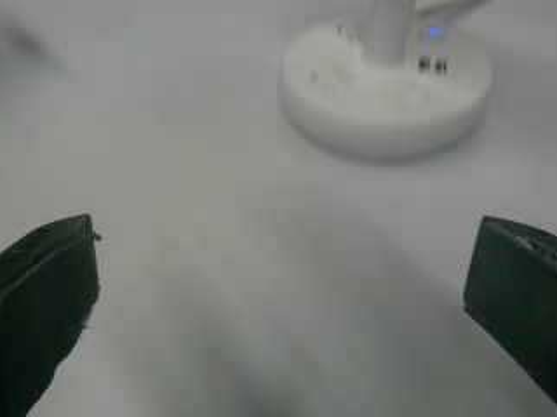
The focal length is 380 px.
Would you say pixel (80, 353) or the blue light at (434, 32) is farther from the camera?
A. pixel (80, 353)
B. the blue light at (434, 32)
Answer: B
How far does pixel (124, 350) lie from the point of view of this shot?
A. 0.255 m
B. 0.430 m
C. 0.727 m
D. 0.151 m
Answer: D
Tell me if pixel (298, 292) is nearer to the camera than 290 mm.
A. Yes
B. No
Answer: A
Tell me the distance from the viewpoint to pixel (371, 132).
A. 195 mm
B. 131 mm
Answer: A
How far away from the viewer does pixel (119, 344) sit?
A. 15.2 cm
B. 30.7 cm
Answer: A
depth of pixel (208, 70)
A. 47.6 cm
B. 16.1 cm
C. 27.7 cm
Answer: C
